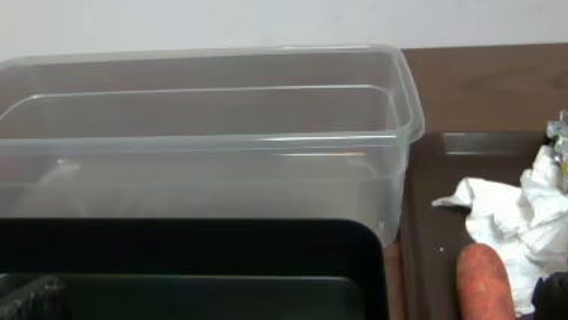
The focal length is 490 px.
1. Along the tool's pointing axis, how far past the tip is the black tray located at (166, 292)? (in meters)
approx. 0.157 m
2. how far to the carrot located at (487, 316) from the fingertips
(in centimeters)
approx. 19.1 cm
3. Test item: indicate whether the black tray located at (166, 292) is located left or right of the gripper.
left
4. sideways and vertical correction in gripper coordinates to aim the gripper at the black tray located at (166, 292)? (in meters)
0.086 m left, then 0.153 m down
